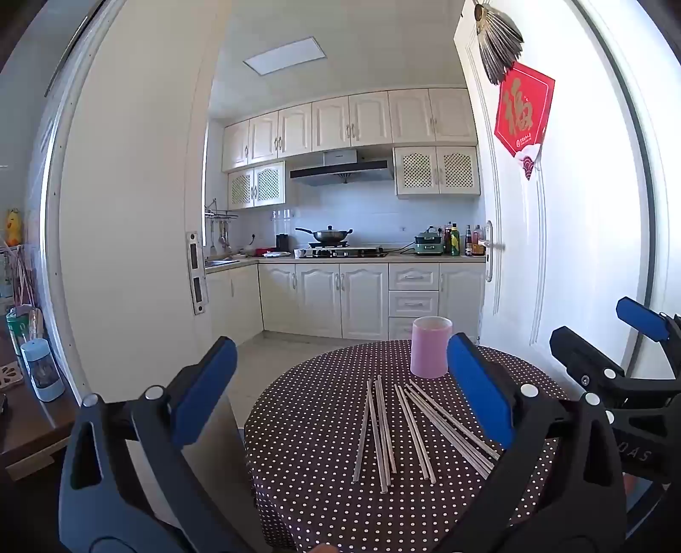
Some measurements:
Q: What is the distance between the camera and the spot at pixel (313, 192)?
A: 253.6 cm
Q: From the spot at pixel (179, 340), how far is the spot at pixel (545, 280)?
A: 80.4 cm
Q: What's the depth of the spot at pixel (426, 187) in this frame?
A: 202.2 cm
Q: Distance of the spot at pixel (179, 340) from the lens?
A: 30.4 cm
